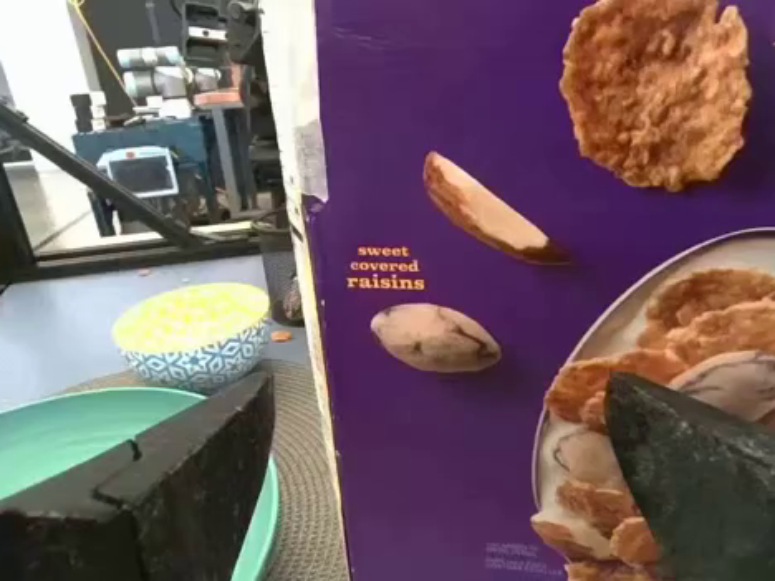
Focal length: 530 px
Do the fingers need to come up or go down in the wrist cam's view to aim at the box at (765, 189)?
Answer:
The gripper should go up.
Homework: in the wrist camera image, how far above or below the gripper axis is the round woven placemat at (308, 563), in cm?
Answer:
15.7 cm down in the wrist view.
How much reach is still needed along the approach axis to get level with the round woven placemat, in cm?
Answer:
10.2 cm in the pointing direction.
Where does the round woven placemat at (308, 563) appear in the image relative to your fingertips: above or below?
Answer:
The round woven placemat at (308, 563) appears below the fingertips in the image.
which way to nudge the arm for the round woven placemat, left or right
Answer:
It's left for the round woven placemat.
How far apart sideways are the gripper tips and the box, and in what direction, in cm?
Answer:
About 6.1 cm right.
